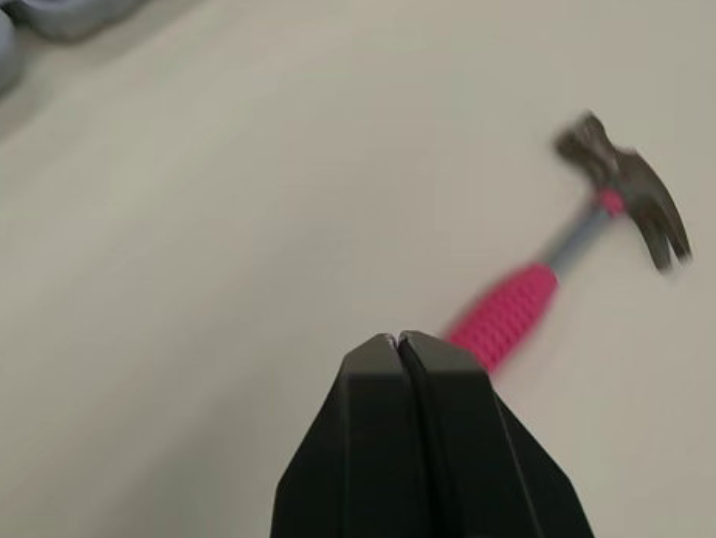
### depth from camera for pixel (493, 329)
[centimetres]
21.6 centimetres.

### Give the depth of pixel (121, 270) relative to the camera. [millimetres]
206 millimetres.

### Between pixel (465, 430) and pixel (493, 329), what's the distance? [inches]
6.1 inches.

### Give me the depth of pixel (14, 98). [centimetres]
22.0 centimetres.

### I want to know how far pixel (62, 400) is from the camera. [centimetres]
18.7 centimetres.

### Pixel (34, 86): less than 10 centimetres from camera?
No.

